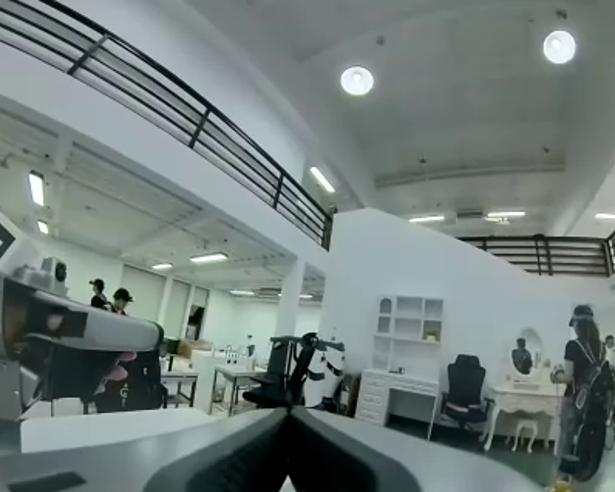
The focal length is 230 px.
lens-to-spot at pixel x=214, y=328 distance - 542 cm
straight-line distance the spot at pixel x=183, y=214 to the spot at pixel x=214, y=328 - 336 cm
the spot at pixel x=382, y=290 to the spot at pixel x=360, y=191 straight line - 356 cm
